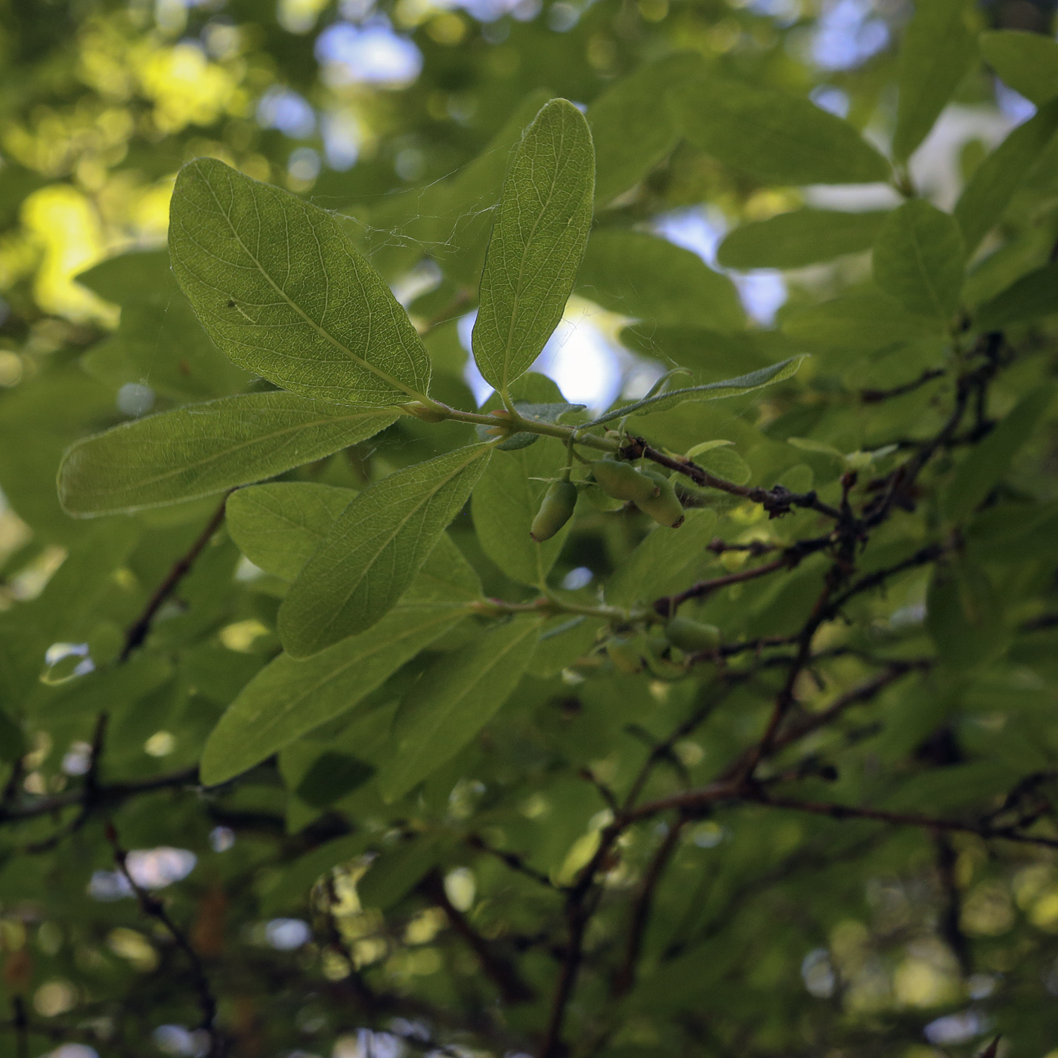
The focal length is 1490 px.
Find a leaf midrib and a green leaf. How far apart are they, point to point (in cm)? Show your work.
Leaf midrib: pixel (227, 451), depth: about 22.0 cm
Green leaf: pixel (204, 450), depth: about 21.9 cm
Gap in the image plane: about 0.3 cm
Depth gap = 22.0 - 21.9 = 0.1 cm
Total distance = sqrt(gap in the image plane^2 + depth gap^2) = sqrt(0.3^2 + 0.1^2) = 0.3 cm
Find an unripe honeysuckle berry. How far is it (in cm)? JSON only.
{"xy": [623, 481], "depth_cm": 22.0}
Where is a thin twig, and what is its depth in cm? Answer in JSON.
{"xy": [706, 479], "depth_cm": 22.9}
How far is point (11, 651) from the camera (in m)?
0.332
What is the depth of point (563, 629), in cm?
27.8
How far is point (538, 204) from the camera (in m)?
0.216
